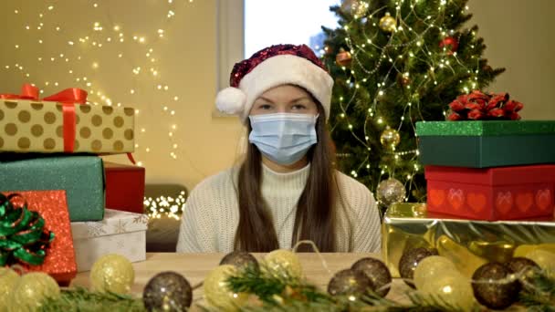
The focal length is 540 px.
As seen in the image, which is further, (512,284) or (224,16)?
(224,16)

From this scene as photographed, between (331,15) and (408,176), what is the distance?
5.10ft

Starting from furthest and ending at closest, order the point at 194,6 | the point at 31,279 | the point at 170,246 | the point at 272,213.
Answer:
the point at 194,6, the point at 170,246, the point at 272,213, the point at 31,279

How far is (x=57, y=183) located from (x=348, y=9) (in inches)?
88.5

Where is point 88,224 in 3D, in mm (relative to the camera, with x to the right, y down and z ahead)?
(-349, 127, 990)

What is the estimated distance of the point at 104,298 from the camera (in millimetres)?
578

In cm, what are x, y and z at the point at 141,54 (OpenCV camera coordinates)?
(-89, -67, 354)

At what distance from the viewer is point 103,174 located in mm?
1068

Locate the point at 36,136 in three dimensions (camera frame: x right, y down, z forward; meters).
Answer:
(-0.46, -0.04, 1.04)

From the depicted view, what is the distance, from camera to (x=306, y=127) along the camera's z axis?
174 cm

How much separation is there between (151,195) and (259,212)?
1883 millimetres

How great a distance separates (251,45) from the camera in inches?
146

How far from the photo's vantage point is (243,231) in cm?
165

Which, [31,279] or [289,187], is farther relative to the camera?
[289,187]

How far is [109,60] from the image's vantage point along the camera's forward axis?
3.53 meters

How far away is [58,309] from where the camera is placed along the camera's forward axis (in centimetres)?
55

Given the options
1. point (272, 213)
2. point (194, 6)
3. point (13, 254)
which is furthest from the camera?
point (194, 6)

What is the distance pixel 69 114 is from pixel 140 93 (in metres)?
2.56

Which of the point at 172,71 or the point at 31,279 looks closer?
the point at 31,279

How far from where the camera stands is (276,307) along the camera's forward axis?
1.60 feet

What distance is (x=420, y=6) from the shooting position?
8.96 ft

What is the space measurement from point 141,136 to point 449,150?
2.96m

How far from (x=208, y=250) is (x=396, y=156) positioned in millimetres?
1296
